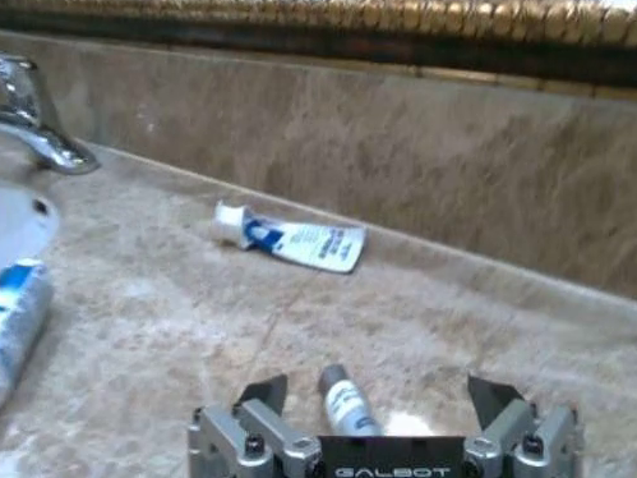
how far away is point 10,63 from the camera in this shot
Close to 23.8 in.
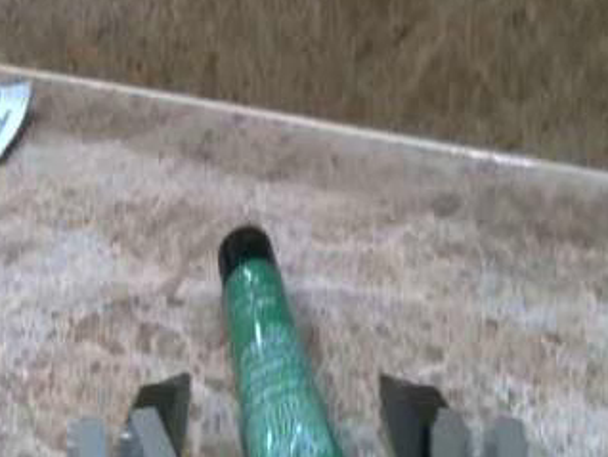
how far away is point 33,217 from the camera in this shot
Close to 12.1 in.
